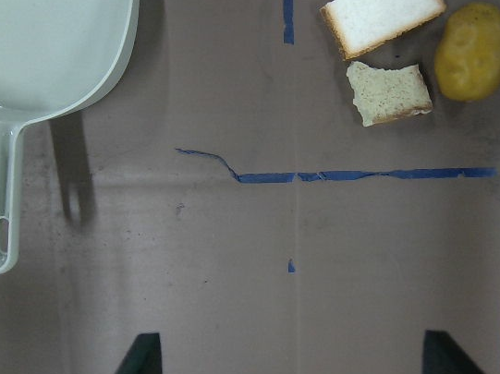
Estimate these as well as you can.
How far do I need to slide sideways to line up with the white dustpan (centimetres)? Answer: 22.1 centimetres to the left
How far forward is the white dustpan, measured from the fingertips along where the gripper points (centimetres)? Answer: 28.6 centimetres
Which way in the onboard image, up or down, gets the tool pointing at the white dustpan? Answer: Up
